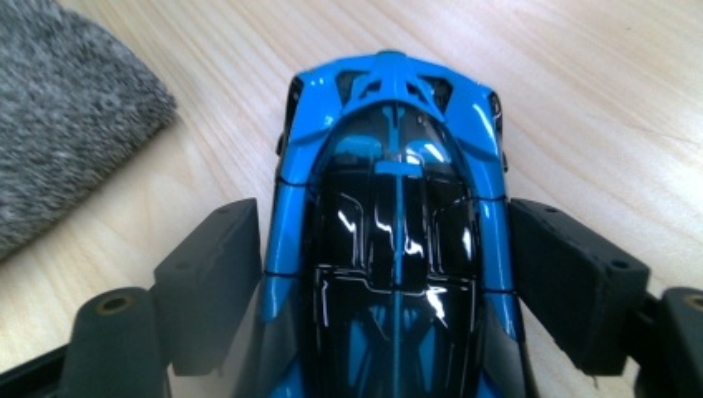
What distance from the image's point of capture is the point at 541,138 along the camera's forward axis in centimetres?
13.4

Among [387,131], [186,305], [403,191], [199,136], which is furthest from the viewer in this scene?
[199,136]

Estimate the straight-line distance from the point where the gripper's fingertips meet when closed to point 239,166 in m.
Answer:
0.054

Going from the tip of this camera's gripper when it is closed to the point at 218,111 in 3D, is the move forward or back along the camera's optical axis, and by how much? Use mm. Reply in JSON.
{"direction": "forward", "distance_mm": 26}

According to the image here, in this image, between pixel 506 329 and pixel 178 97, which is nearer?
pixel 506 329

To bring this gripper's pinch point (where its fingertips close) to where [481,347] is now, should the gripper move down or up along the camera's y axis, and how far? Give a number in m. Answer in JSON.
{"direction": "down", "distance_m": 0.022}

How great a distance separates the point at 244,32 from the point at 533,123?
0.127 metres

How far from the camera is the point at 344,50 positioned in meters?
0.154

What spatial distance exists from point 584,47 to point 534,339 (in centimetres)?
13.0

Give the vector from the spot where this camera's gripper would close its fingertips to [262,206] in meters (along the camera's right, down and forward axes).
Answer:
(-0.038, -0.006, 0.008)

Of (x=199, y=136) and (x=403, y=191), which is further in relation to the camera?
(x=199, y=136)

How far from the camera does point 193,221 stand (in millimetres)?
118

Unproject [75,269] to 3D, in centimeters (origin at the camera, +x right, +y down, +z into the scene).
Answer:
(-8.5, 2.1, 11.0)

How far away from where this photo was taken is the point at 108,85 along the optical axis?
0.115 metres

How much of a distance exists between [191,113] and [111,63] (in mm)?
29

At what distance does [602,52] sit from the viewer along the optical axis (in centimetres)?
15.5

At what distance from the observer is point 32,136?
10.7cm

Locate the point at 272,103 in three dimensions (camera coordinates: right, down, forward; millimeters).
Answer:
(-30, -38, 140)

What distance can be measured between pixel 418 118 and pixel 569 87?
3.24 inches

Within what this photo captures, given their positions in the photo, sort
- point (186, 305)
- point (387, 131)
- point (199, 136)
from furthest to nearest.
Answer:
point (199, 136) → point (387, 131) → point (186, 305)

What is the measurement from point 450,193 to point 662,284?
0.081 m

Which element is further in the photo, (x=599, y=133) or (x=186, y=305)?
(x=599, y=133)

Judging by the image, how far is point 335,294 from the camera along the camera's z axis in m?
0.076

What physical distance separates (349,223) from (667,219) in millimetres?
113

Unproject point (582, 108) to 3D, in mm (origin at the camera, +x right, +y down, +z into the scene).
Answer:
(92, -36, 141)

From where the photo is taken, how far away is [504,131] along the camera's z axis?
0.445 feet

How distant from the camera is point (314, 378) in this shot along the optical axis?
0.073m
